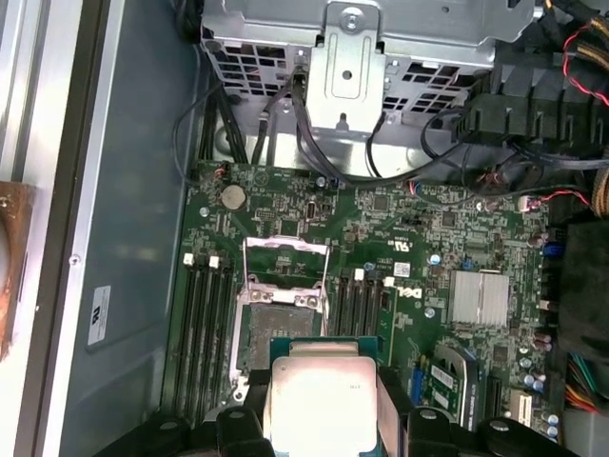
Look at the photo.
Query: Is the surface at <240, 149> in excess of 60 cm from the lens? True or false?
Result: False
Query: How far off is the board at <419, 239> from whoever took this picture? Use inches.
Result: I'd say 12.4 in.
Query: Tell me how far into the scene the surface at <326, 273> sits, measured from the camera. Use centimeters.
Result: Around 31.2 cm.
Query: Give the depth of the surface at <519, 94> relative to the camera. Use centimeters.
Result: Somewhere near 24.6 cm.
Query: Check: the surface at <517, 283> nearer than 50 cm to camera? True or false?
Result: True
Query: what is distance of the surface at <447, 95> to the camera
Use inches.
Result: It's 11.4 in away.
